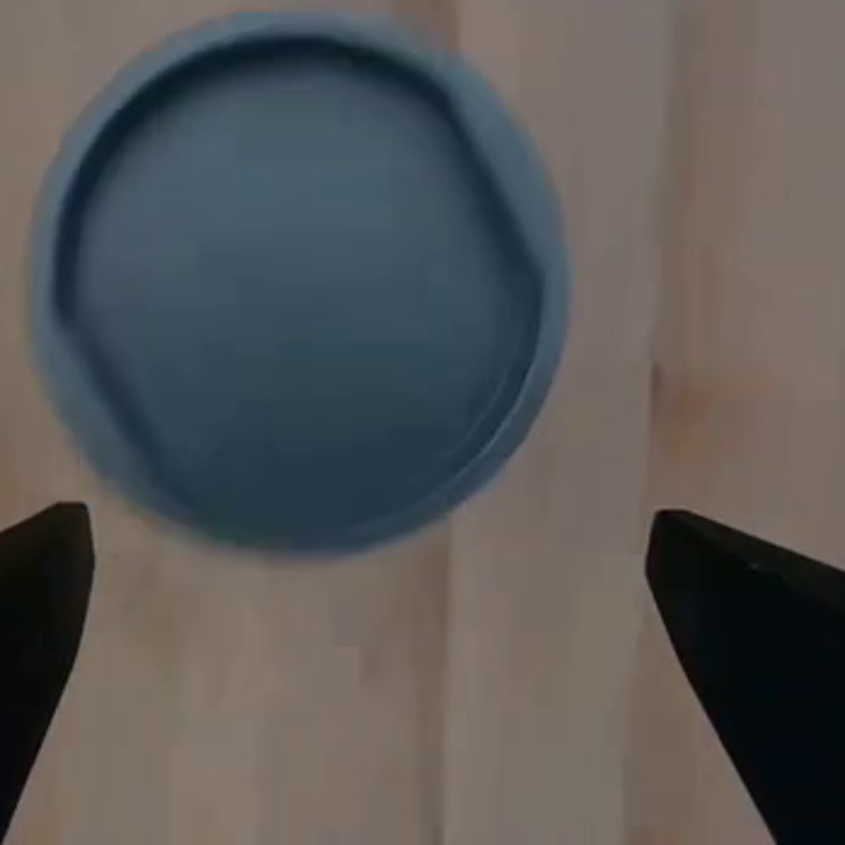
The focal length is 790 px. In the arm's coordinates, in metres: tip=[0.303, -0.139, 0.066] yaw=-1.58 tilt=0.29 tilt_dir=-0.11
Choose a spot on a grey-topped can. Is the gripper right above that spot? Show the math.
Grey-topped can: at (299, 291)
Going straight down, the gripper lands at: (390, 553)
Gap right in the picture ≈ -0.012 m
Gap up in the picture ≈ 0.036 m
Picture right, in the arm's axes = (cos(yaw), sin(yaw)) = (cos(-1.58), sin(-1.58)) = (-0.009, -1.000)
Picture up, in the arm's axes = (-sin(yaw), cos(yaw)) = (1.000, -0.009)
Move = gap right * picture right + gap up * picture up = -0.012 * (-0.009, -1.000) + 0.036 * (1.000, -0.009) = (0.036, 0.012) m
Target = tip + move = (0.303, -0.139) + (0.036, 0.012) = (0.339, -0.127) m
Distance to move = sqrt(0.036^2 + 0.012^2) = 0.038 m
Lined up (within 0.02 m)? 0.038 >= 0.02, so no
